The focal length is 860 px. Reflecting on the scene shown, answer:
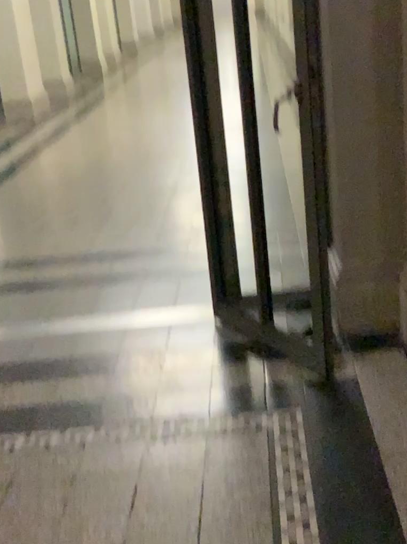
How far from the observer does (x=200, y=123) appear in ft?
12.0

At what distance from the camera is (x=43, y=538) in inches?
92.6

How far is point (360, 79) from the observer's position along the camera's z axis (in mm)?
3215

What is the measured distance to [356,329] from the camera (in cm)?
341

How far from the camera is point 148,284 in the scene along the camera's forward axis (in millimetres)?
4150

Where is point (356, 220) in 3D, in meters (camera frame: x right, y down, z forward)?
(0.63, -0.21, 3.47)

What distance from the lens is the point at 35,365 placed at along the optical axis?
3450mm

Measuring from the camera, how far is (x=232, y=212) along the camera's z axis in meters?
3.53

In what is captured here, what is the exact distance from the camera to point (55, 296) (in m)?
4.14

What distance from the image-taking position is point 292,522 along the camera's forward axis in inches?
89.6

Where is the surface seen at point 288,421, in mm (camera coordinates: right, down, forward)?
(279, 490, 2793)

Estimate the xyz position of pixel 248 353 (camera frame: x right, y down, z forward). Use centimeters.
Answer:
(17, 31, 331)
